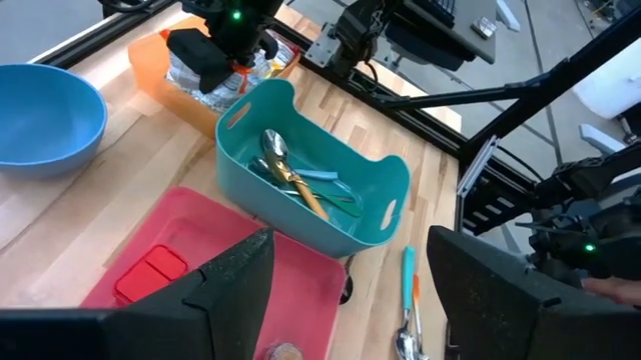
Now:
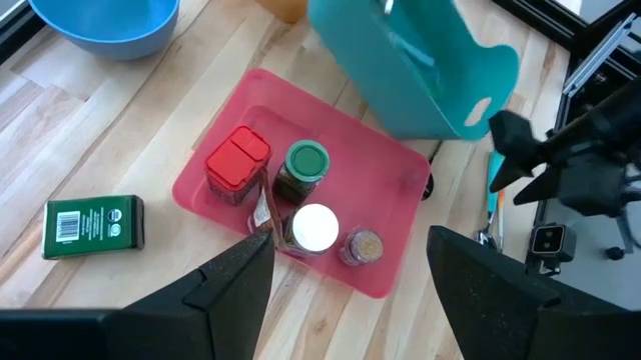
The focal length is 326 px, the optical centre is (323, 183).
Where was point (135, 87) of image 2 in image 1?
[45, 204]
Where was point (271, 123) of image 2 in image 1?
[193, 235]
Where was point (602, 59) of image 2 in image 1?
[481, 166]
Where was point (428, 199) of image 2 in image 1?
[347, 302]
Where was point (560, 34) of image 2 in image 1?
[448, 147]
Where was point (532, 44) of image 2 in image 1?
[428, 154]
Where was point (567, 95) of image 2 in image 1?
[460, 196]
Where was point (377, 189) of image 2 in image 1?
[298, 295]
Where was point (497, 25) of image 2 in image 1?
[399, 139]
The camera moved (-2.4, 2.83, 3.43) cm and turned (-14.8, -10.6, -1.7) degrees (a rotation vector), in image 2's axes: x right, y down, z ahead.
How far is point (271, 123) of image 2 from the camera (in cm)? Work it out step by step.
Same point in image 1: (193, 235)
Lens distortion: small
With the camera's turn undone = (193, 235) rotated by (14.8, 10.6, 1.7) degrees = (259, 147)
Disparity in y = 147 − 123 = 24 px
Pixels from centre = 147 − 183 = -36 px
Depth = (focal length × move down − pixels from centre × move ahead) ÷ disparity = (326 × 2.83 − (-36) × 3.43) ÷ 24 = (922.58 − (-123.48)) ÷ 24 = 1046.06 ÷ 24 = 43.6 cm
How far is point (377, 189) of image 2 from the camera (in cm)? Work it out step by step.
Same point in image 1: (298, 295)
Lens distortion: small
With the camera's turn undone = (298, 295) rotated by (14.8, 10.6, 1.7) degrees = (357, 207)
Disparity in x = 357 − 377 = -20 px
Pixels from centre = 357 − 323 = 34 px
Depth = (focal length × move right − pixels from centre × move ahead) ÷ disparity = (326 × (-2.4) − 34 × 3.43) ÷ (-20) = (-782.4 − 116.62) ÷ (-20) = -899.02 ÷ (-20) = 45.0 cm
